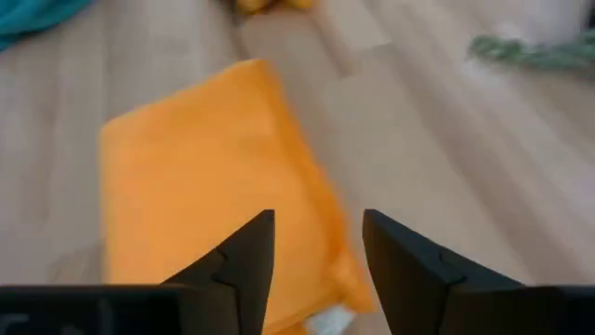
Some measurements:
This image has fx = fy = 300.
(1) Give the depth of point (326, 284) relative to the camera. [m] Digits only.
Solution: 0.184
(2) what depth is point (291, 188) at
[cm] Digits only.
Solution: 21.8
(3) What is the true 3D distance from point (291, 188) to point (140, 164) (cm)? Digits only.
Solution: 12.1
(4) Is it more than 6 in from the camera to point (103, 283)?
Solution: yes
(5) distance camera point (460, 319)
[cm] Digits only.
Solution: 5.6
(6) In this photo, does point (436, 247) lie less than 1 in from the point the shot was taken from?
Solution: no
